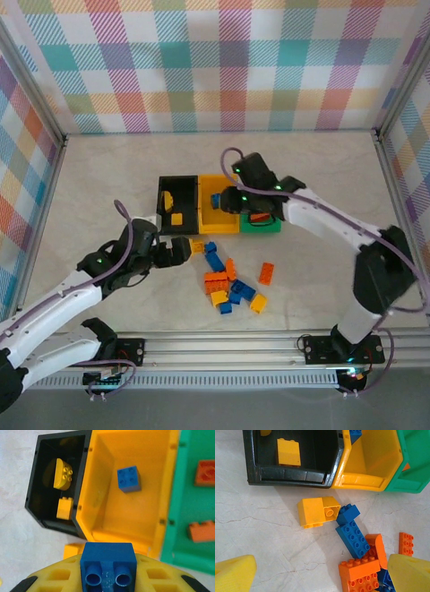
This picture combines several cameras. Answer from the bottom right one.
### i need the depth for the point at (361, 558)
In cm, please. Tell me briefly.
That's 23.3 centimeters.

### Depth to the yellow brick seen at (312, 512), please. In cm, please. Tell me briefly.
That's 19.2 centimeters.

### I want to know how far the point at (261, 562) is from the camera. In cm, please. Tell me briefly.
The depth is 18.2 centimeters.

